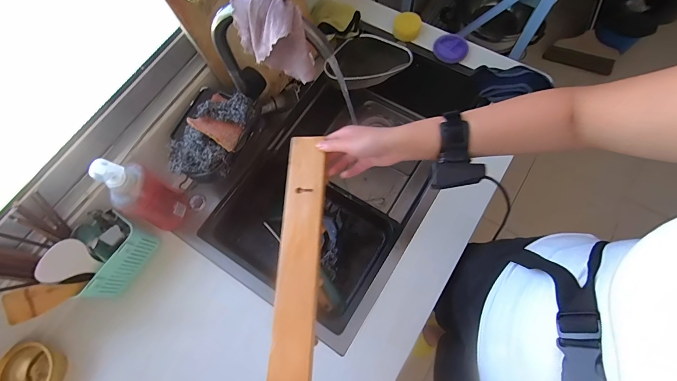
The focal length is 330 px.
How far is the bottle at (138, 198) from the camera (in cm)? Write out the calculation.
Edge pixels: (90, 163), (182, 222)
True size ~ 19.4 cm
Size in pixels = sqrt((182 - 90)**2 + (222 - 163)**2) = 109 px
Depth = focal length * true size / size in pixels = 330 * 19.4 / 109 = 58.7 cm
